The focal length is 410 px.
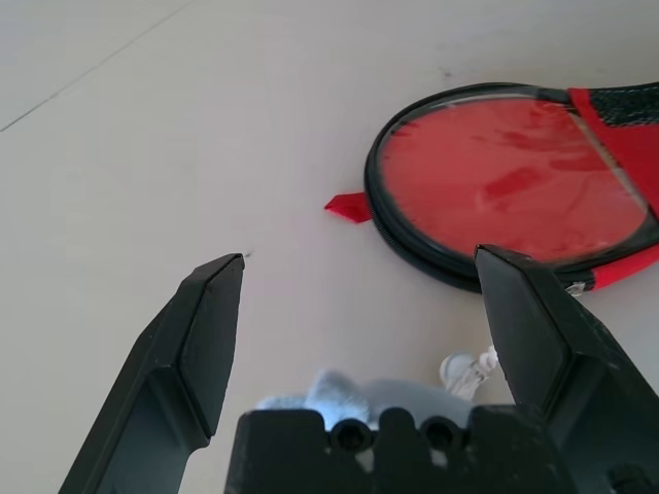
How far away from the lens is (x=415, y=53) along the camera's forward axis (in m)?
0.42

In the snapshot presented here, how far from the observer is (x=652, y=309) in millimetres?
234

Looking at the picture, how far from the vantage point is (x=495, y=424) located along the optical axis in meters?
0.06

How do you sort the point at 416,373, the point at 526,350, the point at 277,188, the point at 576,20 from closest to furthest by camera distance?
the point at 526,350
the point at 416,373
the point at 277,188
the point at 576,20

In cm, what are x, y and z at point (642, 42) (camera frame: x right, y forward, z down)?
(30.7, 39.8, -20.3)

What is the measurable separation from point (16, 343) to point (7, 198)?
0.15 meters

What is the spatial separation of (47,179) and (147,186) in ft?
0.31

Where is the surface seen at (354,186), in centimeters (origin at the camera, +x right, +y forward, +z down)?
(1.9, 30.9, -4.8)

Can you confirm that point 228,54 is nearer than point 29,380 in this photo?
No

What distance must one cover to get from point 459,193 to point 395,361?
125 millimetres

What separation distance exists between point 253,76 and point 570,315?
1.333 feet

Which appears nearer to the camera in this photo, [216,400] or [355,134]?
[216,400]

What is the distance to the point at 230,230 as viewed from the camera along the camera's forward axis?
292 mm

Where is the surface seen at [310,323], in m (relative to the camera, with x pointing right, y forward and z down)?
(-0.011, 0.244, 0.044)

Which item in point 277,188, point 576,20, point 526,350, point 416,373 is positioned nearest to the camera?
point 526,350

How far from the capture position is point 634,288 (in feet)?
0.80

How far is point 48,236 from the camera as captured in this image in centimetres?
30.1

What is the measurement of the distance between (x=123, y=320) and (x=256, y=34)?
370mm

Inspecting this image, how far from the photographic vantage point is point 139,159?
1.145ft

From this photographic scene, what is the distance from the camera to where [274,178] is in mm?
321

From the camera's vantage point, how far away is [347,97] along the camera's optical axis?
1.252ft

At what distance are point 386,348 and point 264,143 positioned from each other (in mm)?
209

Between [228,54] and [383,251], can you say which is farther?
[228,54]
